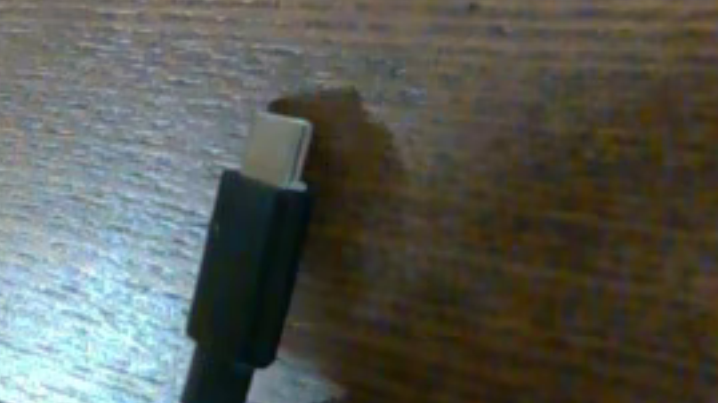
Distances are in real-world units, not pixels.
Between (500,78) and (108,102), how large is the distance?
4.8 cm

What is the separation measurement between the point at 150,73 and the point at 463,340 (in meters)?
0.046

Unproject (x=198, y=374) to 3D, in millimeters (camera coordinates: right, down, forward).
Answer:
(-17, 18, 91)

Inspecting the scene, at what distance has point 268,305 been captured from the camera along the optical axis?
9.0 cm

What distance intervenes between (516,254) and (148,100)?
4.5cm

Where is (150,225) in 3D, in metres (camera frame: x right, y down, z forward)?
(-0.026, 0.003, 0.106)

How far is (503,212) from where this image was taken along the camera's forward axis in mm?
87

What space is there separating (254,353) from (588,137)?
0.125 ft

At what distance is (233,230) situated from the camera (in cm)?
8.9

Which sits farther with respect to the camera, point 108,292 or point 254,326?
point 108,292

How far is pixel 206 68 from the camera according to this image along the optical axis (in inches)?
3.80

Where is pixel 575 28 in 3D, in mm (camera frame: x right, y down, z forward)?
(18, -15, 79)

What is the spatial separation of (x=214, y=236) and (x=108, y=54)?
0.029 metres

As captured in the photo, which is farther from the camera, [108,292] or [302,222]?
[108,292]

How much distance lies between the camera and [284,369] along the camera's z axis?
0.103 meters

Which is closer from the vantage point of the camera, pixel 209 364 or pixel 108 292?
pixel 209 364

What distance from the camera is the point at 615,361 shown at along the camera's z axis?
0.282 ft

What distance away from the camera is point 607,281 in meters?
0.084

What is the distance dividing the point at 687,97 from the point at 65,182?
7.3cm

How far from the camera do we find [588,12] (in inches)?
3.10

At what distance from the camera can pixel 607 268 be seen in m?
0.084
